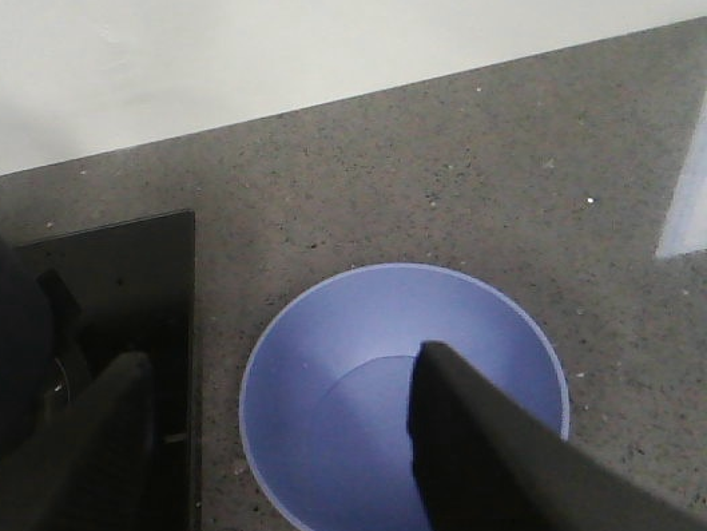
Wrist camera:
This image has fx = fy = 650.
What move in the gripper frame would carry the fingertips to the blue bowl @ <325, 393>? Right by 1.0 inches, down by 6.0 inches and forward by 8.4 inches.
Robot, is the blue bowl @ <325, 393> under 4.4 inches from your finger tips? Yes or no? No.
